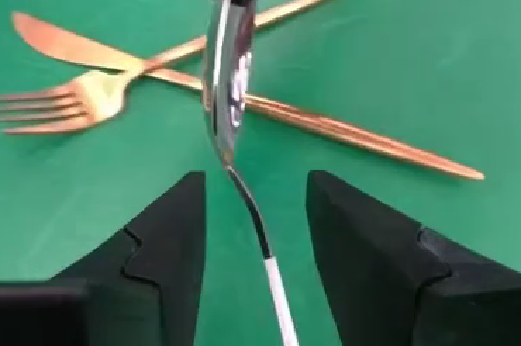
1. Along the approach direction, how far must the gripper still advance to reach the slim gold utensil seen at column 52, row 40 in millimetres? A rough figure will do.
112
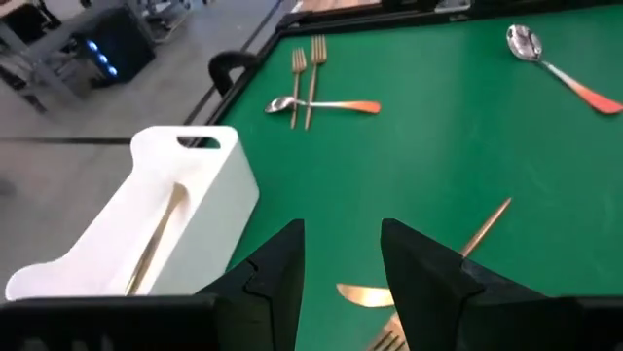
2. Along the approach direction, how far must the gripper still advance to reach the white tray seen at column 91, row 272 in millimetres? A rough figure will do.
152
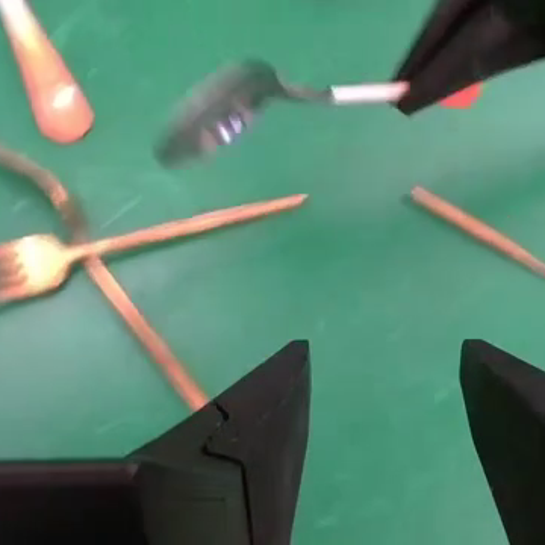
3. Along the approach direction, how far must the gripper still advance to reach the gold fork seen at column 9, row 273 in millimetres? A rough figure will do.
114
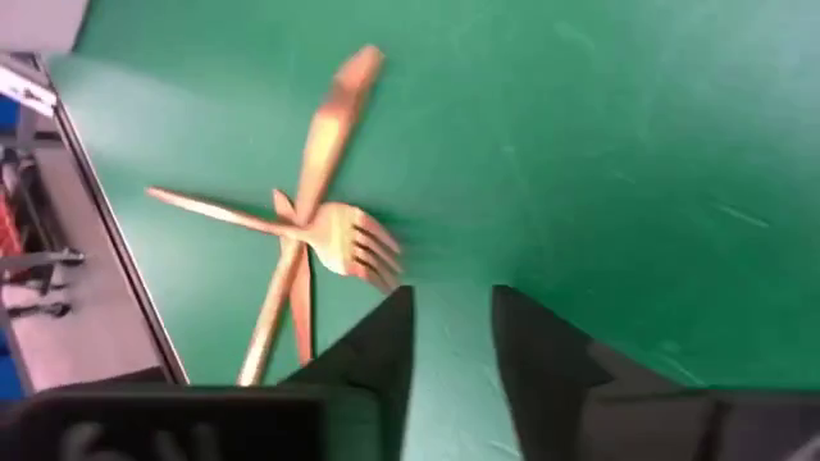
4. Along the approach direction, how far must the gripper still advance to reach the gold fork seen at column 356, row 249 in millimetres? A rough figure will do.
30
